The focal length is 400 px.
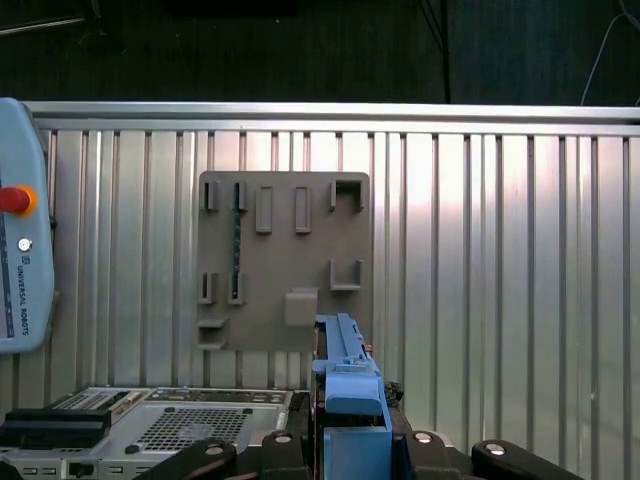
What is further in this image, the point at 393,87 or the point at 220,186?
the point at 393,87

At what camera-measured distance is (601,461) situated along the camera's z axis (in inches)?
18.81

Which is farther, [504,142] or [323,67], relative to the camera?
[323,67]

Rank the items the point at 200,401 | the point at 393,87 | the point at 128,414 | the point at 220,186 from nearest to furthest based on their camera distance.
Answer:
1. the point at 128,414
2. the point at 200,401
3. the point at 220,186
4. the point at 393,87

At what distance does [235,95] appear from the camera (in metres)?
1.319

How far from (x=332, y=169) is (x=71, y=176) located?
32.6cm

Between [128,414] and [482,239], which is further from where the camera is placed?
[482,239]

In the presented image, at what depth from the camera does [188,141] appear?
49.0cm

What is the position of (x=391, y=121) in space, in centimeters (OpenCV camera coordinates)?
(8.9, -15.5, 49.5)

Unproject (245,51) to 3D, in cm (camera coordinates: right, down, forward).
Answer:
(-25.1, -65.0, 132.2)

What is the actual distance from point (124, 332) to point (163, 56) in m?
1.158

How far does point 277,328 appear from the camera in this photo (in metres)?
0.478

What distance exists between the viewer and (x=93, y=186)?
489mm

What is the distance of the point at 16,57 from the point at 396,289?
1564mm

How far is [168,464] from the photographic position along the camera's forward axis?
0.095m

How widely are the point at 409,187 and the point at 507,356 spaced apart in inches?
9.45

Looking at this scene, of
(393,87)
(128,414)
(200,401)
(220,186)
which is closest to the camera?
(128,414)

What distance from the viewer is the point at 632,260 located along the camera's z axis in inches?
19.07

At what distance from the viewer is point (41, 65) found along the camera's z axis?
4.352 ft

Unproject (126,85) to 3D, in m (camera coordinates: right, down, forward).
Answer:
(-0.655, -0.538, 1.324)

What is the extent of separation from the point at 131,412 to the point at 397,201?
376mm

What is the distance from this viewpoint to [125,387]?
1.581 feet

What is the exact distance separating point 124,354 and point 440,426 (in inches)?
15.69
